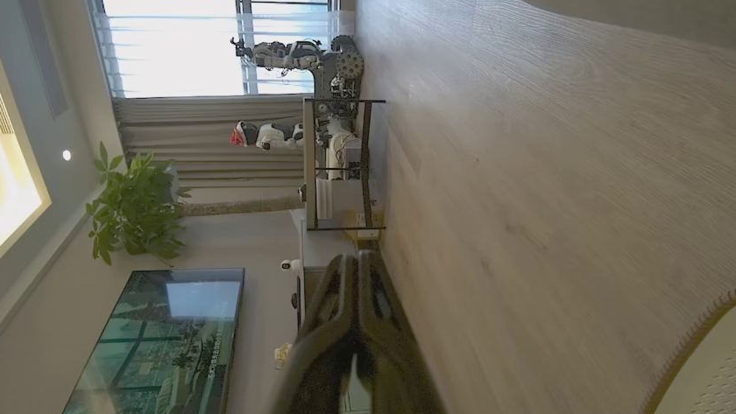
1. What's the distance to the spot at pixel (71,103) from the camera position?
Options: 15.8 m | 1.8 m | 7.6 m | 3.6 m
3.6 m
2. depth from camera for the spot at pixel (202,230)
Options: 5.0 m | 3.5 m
3.5 m
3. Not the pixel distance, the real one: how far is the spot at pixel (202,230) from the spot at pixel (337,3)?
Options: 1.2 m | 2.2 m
2.2 m
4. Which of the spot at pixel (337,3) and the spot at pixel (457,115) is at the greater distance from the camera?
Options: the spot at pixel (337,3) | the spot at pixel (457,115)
the spot at pixel (337,3)
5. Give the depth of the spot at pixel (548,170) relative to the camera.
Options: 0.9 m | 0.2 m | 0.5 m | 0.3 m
0.9 m
